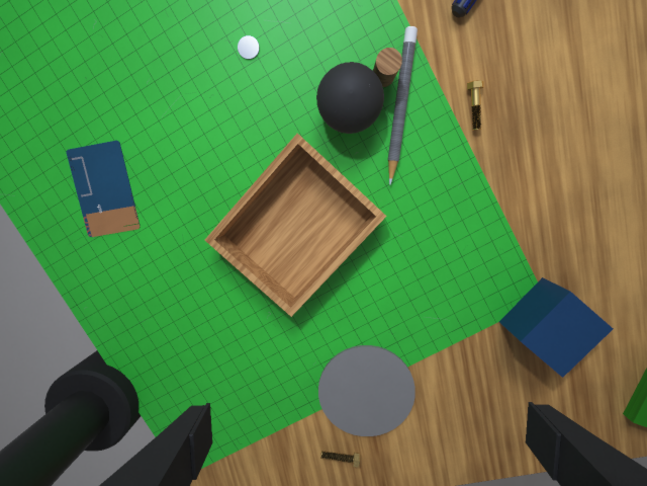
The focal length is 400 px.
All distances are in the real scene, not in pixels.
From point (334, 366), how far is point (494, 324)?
164mm

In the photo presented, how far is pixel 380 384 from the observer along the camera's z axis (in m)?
0.405

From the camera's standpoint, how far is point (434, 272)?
1.275 ft

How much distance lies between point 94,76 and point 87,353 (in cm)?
126.2

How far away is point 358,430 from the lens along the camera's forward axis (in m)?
0.414

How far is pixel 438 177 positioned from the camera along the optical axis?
0.374 meters

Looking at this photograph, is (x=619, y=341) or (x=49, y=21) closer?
(x=49, y=21)

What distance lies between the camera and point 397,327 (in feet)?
1.308

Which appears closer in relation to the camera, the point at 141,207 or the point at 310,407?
the point at 141,207

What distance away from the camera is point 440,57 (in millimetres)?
358

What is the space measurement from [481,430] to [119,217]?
0.424 metres

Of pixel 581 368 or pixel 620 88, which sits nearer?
pixel 620 88

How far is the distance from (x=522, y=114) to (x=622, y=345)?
0.806 feet

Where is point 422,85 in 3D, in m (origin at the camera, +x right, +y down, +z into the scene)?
(0.089, -0.142, 0.362)

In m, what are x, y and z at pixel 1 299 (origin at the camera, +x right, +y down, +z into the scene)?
(-1.075, 0.187, 1.340)

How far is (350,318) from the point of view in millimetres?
399

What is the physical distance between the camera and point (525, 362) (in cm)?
40.0
